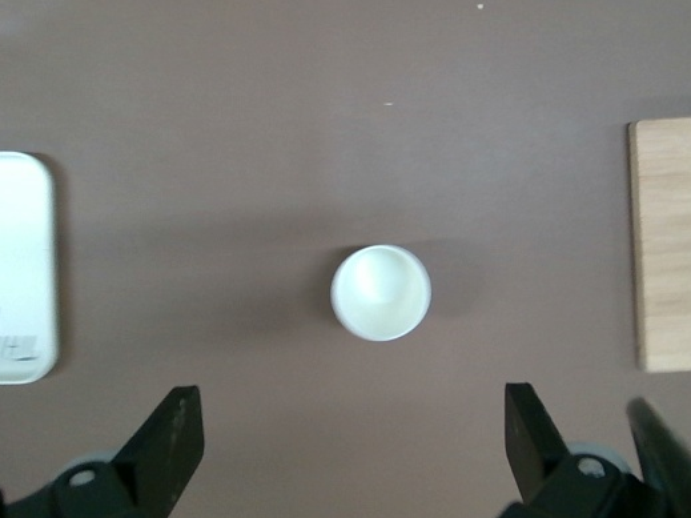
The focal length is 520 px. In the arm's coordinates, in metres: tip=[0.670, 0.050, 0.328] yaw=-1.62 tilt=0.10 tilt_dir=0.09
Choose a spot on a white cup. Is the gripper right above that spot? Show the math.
White cup: at (381, 285)
Where the gripper would land: (375, 266)
Offset right in the image: about 0.005 m
Offset up in the image: about -0.018 m
Image right, in the arm's axes = (cos(yaw), sin(yaw)) = (cos(-1.62), sin(-1.62)) = (-0.049, -0.999)
Image up, in the arm's axes = (-sin(yaw), cos(yaw)) = (0.999, -0.049)
Move = offset right * image right + offset up * image up = 0.005 * (-0.049, -0.999) + (-0.018) * (0.999, -0.049) = (-0.018, -0.004) m
Target = tip + move = (0.670, 0.050) + (-0.018, -0.004) = (0.652, 0.046) m
Length of the move = sqrt((-0.018)^2 + (-0.004)^2) = 0.018 m
Lined up (within 0.02 m)? 0.018 < 0.02, so yes
